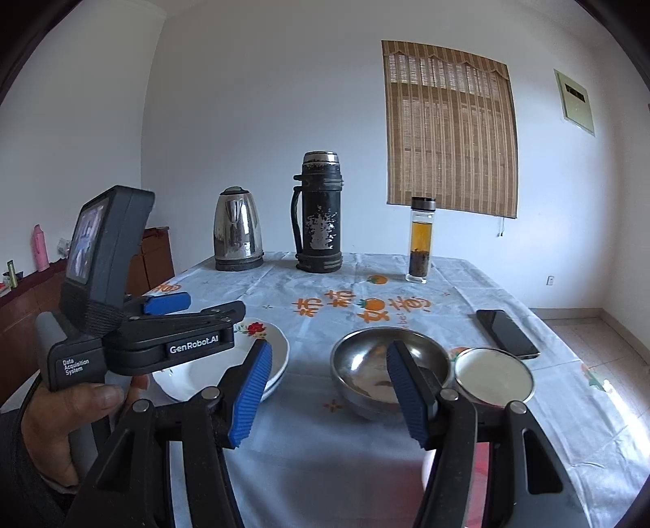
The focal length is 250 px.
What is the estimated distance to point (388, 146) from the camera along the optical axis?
5.577 ft

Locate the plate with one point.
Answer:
(274,345)

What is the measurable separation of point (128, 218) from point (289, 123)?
6.587 ft

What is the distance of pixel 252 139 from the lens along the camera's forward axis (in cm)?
177.2

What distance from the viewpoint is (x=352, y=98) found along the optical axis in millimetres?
1554

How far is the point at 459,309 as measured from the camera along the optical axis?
466mm

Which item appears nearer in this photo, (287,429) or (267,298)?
(287,429)

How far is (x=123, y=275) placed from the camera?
97 mm

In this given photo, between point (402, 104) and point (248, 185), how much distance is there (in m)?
1.439

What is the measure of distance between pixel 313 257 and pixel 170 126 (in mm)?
2442

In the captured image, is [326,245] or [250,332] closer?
[250,332]

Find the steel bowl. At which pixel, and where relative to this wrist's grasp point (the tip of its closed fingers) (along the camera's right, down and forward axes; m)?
(362, 366), offset (0.039, 0.063, 0.145)

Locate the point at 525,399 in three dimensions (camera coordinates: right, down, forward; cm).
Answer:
(20.5, 12.4, 17.5)

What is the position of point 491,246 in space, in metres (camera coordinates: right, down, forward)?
(1.389, -0.281, 1.771)

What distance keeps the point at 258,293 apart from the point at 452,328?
1.347ft

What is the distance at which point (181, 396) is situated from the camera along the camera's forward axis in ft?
0.730

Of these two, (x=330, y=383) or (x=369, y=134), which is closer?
(x=330, y=383)

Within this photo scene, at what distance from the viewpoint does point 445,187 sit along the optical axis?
172.2 centimetres

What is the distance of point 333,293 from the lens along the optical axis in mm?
542
